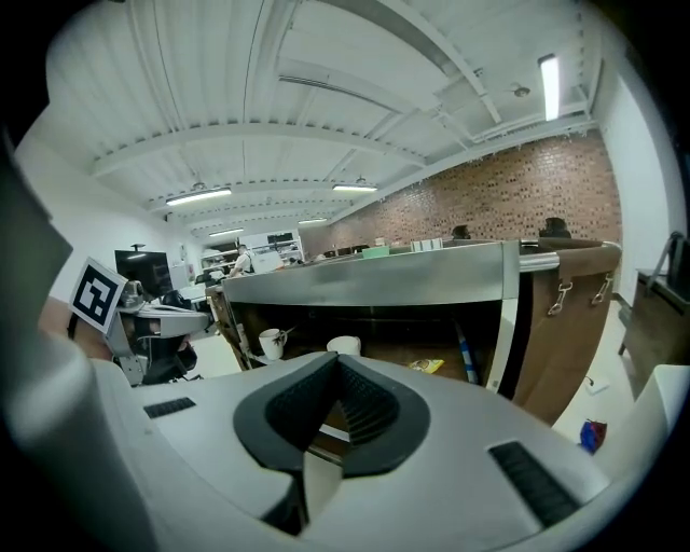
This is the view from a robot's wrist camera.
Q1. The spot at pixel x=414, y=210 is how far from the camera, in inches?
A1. 136.3

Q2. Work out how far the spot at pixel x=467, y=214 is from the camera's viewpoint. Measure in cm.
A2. 256.2

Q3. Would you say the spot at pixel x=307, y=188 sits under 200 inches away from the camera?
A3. Yes

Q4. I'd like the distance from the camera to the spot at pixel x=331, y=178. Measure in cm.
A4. 337.5

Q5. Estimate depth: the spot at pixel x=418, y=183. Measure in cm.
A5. 322.5

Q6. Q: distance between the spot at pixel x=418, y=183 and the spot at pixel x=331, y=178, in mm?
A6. 1994

